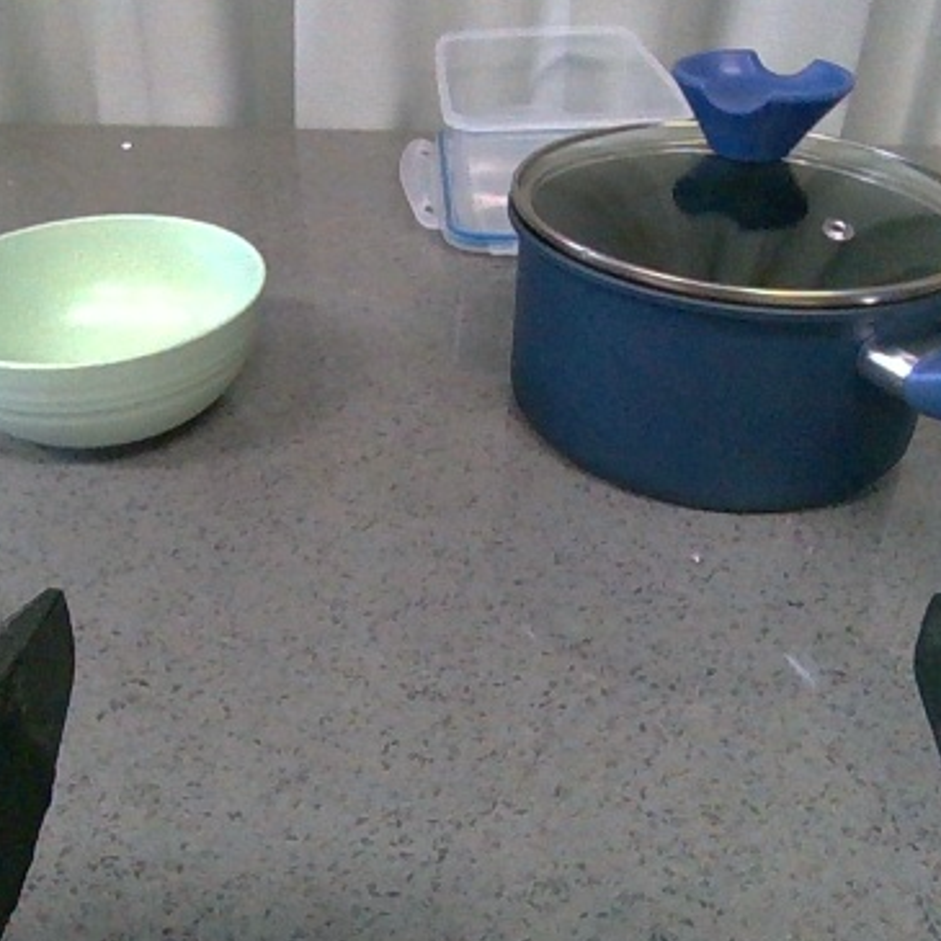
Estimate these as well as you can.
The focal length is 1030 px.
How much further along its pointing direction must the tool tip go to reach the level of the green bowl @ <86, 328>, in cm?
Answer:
32.2 cm in the pointing direction.
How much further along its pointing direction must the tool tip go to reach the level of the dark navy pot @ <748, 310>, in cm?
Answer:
19.9 cm in the pointing direction.
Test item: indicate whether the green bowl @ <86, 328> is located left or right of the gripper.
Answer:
Left, no doubt.
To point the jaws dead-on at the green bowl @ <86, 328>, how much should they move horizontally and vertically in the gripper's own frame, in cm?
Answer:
The alignment correction needed for the green bowl @ <86, 328> in the end effector's frame is 14.1 cm left and 13.1 cm down.
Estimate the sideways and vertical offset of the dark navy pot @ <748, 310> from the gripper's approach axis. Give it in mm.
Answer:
It's 97 mm right and 62 mm down in the gripper's frame.
